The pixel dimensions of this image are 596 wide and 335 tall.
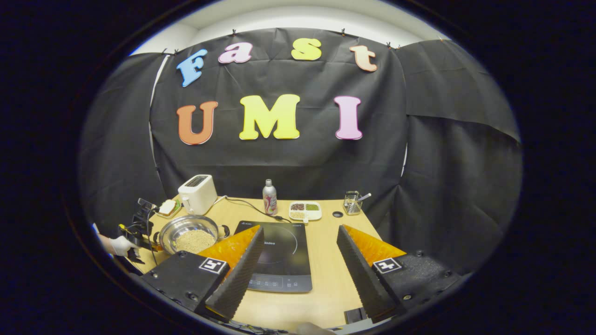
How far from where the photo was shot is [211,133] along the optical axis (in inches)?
31.35

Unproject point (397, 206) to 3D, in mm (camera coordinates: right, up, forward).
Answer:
(702, -284, 871)

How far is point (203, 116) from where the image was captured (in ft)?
2.492

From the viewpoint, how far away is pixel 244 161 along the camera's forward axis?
2.819ft

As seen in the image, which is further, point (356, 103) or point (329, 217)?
point (356, 103)

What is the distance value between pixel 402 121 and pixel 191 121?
1.393 metres

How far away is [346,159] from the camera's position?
869 millimetres

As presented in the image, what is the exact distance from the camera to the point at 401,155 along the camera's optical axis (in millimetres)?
820

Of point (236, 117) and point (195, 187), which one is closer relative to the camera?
point (195, 187)

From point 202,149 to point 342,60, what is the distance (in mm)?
1112

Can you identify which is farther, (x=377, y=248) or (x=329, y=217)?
(x=329, y=217)

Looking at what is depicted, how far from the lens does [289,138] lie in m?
0.836

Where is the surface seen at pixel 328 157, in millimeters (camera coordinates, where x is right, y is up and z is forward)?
(174, 90, 865)

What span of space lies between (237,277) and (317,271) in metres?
0.431

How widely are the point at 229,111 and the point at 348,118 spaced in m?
0.705

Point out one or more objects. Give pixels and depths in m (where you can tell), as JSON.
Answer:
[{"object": "wire holder", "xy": [353, 203]}, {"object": "cable", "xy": [247, 203]}, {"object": "bottle", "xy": [269, 197], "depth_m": 0.663}, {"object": "pot", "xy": [186, 222], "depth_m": 0.463}, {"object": "cooktop", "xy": [279, 256], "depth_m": 0.398}, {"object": "divided dish", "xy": [305, 210], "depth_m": 0.724}]

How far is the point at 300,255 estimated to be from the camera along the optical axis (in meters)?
0.404

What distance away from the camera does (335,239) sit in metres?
0.521
